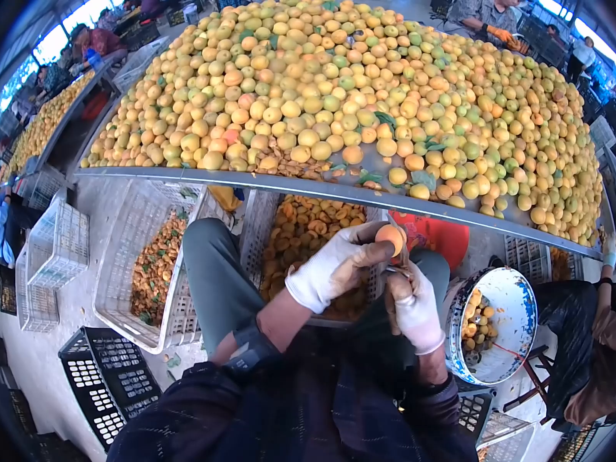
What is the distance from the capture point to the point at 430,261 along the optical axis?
1.348 feet

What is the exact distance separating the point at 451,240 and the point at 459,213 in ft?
1.467

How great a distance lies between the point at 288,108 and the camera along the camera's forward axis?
1.557 ft

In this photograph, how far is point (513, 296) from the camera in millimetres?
486

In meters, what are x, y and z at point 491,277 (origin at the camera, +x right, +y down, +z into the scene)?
(0.541, 0.136, 0.535)

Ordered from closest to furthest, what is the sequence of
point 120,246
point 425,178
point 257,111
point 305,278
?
point 305,278
point 425,178
point 257,111
point 120,246

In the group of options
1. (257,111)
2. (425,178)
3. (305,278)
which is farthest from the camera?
(257,111)

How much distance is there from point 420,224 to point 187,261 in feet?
2.679

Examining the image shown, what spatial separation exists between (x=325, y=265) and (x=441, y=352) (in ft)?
0.660

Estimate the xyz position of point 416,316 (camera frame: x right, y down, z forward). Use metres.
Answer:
(0.132, 0.104, 0.253)

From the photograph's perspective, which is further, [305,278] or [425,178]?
[425,178]

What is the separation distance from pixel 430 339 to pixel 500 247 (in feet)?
2.988

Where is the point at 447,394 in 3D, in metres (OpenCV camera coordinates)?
(0.191, 0.226, 0.226)

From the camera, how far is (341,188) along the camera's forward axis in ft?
1.339

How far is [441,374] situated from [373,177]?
0.388m

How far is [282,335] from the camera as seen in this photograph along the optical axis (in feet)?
0.911

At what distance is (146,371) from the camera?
69.8cm

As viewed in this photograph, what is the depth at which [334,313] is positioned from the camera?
0.640 metres

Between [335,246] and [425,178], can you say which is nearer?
[335,246]

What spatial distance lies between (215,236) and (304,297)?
0.715 feet

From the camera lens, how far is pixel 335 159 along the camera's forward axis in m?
0.489

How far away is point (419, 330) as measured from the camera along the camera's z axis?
0.254m
